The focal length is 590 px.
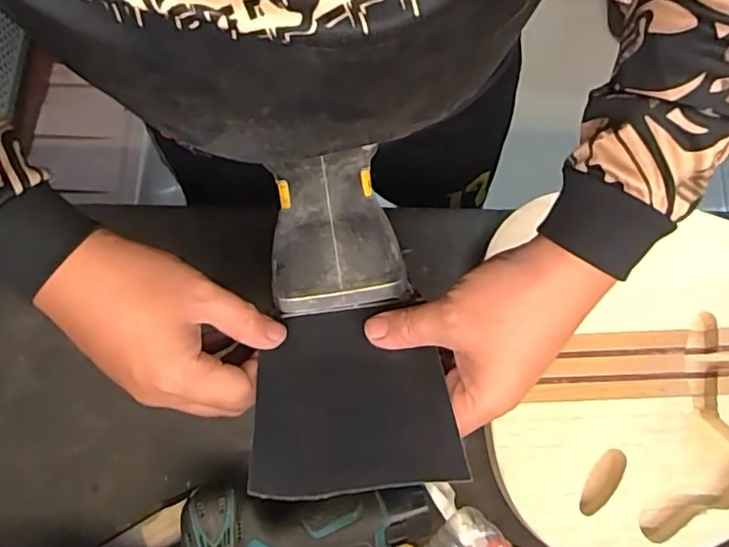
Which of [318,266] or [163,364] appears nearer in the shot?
[163,364]

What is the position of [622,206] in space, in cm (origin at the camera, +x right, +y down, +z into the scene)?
(13.6, -3.5, 31.3)

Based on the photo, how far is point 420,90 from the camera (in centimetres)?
31.3

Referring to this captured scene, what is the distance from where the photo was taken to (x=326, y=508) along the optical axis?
45.8 centimetres

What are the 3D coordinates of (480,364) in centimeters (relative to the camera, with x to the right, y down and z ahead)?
(6.7, 5.2, 34.0)

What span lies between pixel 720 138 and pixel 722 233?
0.279 meters

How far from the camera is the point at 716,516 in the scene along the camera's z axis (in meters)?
0.477

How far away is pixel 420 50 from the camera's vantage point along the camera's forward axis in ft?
0.896

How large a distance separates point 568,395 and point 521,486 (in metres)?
0.084

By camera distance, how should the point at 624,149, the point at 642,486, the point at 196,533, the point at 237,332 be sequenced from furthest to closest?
the point at 642,486, the point at 196,533, the point at 237,332, the point at 624,149

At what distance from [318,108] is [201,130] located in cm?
7.0

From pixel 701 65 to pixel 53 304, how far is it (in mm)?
360

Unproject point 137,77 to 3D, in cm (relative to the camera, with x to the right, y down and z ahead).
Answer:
(-10.7, -9.2, 27.9)

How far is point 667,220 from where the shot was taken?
1.038 ft

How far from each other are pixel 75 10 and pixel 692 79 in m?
0.282

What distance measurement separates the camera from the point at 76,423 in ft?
1.726

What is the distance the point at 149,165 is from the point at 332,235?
0.719m

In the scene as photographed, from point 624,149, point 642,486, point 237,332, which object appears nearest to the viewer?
point 624,149

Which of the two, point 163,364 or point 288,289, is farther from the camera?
point 288,289

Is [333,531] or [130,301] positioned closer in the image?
[130,301]

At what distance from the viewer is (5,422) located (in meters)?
0.530

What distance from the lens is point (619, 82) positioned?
0.318 metres

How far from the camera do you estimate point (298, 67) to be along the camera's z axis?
265 millimetres
